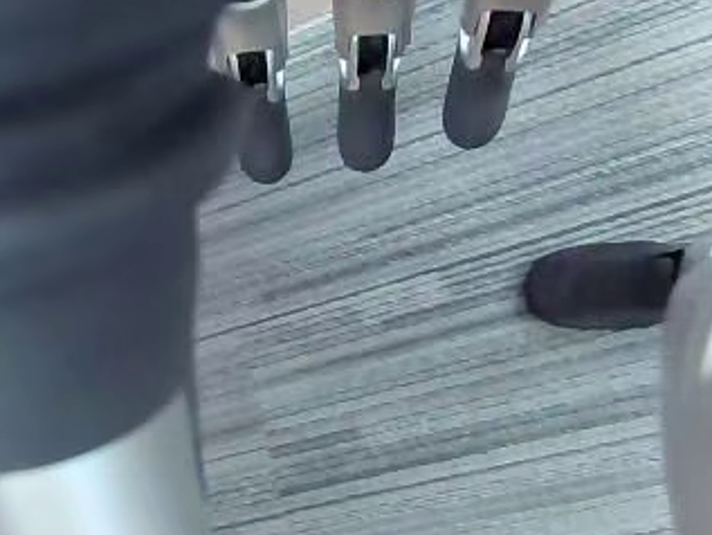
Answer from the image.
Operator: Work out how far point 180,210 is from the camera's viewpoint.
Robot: ~6.6 centimetres.
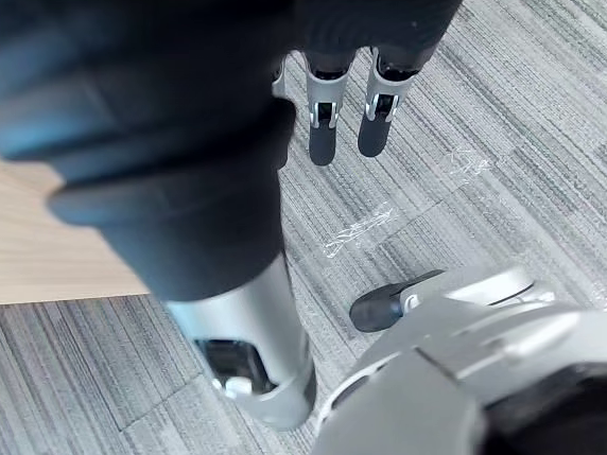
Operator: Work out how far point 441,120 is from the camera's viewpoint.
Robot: ~59.8 centimetres.
